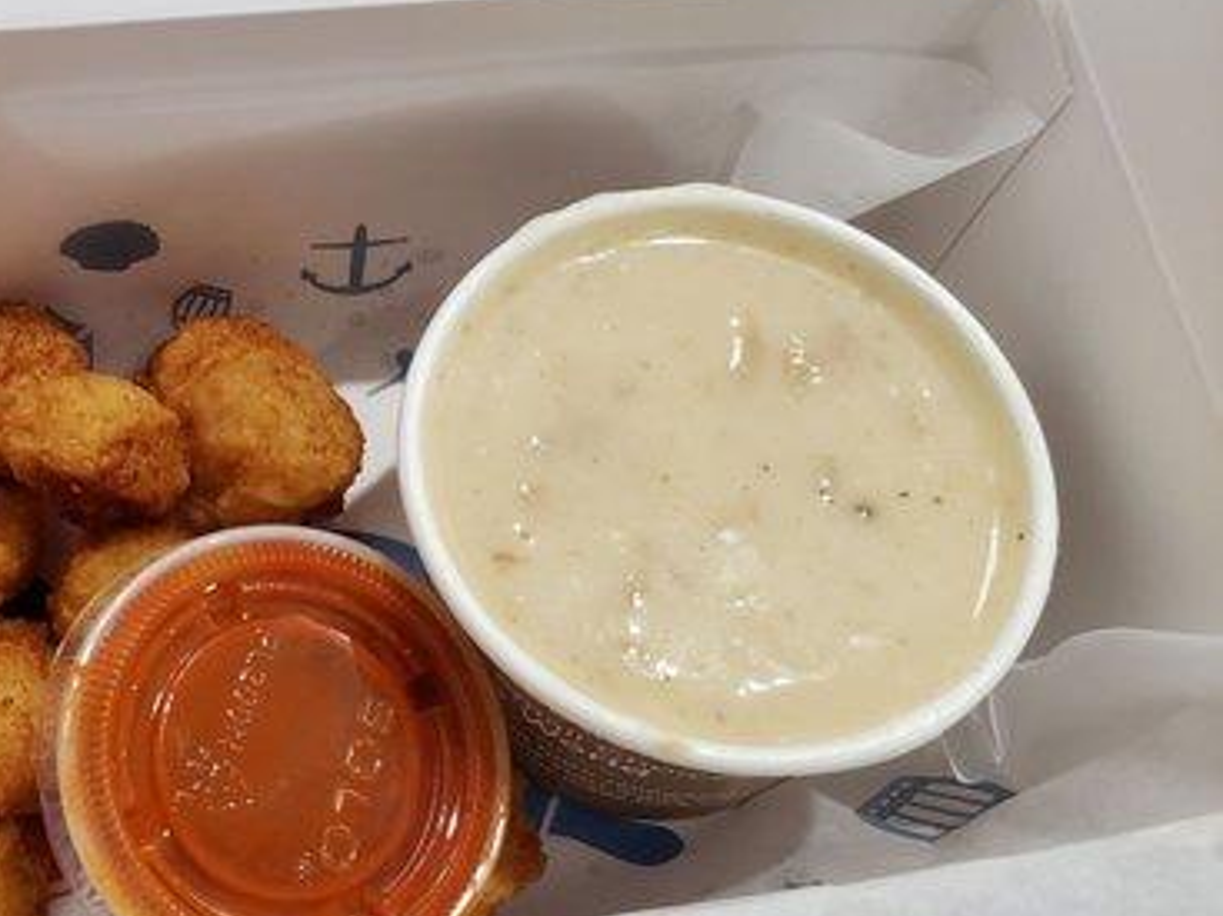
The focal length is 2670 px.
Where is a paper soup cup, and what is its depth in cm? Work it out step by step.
Pixel: (634, 741)
Edge pixels: (641, 814), (781, 208)
Size in pixels = sqrt((781 - 641)^2 + (814 - 208)^2) = 622 px
Physical size ≈ 8.9 cm
Distance from the camera = focal length * physical size / size in pixels = 2670 * 8.9 / 622 = 38.2 cm
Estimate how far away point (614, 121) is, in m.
0.42
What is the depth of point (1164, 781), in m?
0.38
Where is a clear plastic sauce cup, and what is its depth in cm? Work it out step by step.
Pixel: (274, 757)
Edge pixels: (54, 697), (508, 817)
Size in pixels = sqrt((508 - 54)^2 + (817 - 697)^2) = 470 px
Physical size ≈ 7.0 cm
Distance from the camera = focal length * physical size / size in pixels = 2670 * 7.0 / 470 = 39.8 cm
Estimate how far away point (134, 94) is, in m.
0.40
